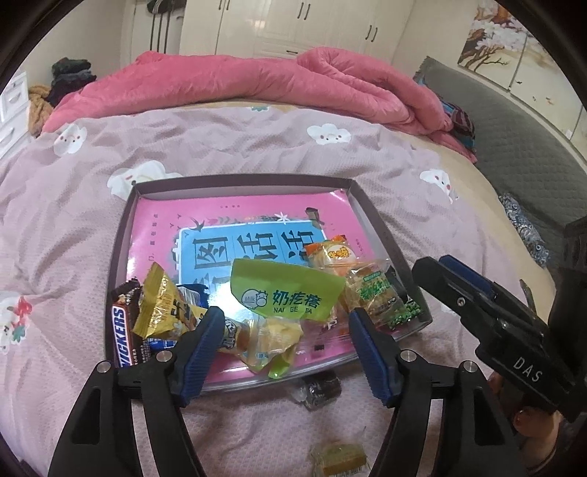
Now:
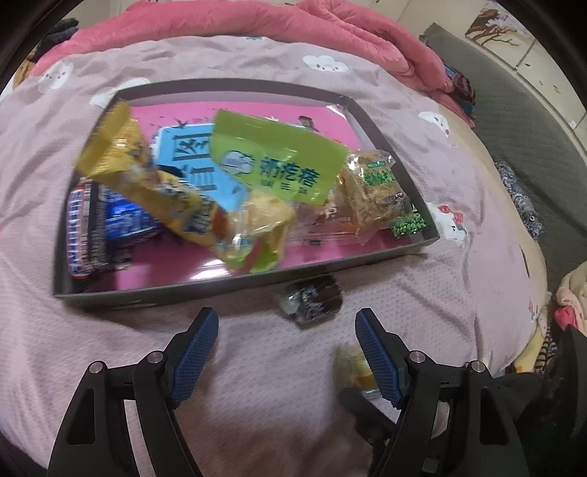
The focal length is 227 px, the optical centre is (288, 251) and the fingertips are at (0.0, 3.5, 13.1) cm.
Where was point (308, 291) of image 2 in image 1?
[314, 386]
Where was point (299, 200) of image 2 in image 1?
[305, 318]
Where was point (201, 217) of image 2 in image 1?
[229, 339]
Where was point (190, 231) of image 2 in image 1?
[220, 347]
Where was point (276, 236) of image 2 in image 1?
[287, 352]
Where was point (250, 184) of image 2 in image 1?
[265, 314]
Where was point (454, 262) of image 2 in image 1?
[449, 335]
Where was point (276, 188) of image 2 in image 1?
[287, 311]
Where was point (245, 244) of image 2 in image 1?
[263, 357]
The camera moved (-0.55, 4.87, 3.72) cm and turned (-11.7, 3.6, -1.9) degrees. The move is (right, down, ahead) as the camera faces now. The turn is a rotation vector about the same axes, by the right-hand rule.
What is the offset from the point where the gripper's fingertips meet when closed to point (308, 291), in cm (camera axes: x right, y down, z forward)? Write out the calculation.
Match in image 1: (314, 386)
Lens distortion: too large to triangulate
Depth ≈ 13.9 cm
Right of the camera = (x − centre x) × depth / focal length = (308 − 288) × 13.9 / 227 = 1.2 cm
Down from the camera = (y − centre y) × depth / focal length = (291 − 251) × 13.9 / 227 = 2.4 cm
Offset = (right, down, depth) − fingertips = (1.2, 2.4, 13.9) − (0.0, 3.5, 13.1) = (1.2, -1.1, 0.8) cm
Between the fingers? maybe
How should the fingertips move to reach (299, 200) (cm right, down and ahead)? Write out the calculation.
Match in image 1: (305, 318)
Lens distortion: small
Corrected for the turn = (305, 318) rotated by (11.7, -3.6, 1.9) degrees = (289, 270)
Parallax in y = 270 − 200 = 70 px
Pixels from centre = 270 − 251 = 19 px
Depth = (focal length × move down − pixels from centre × move ahead) / parallax = (227 × 4.87 − 19 × 3.72) / 70 = (1105.49 − 70.68) / 70 = 1034.81 / 70 = 14.8 cm
Right of the camera = (x − centre x) × depth / focal length = (299 − 288) × 14.8 / 227 = 0.7 cm
Down from the camera = (y − centre y) × depth / focal length = (200 − 251) × 14.8 / 227 = -3.3 cm
Offset = (right, down, depth) − fingertips = (0.7, -3.3, 14.8) − (0.0, 3.5, 13.1) = (0.7, -6.8, 1.7) cm
Between the fingers? no
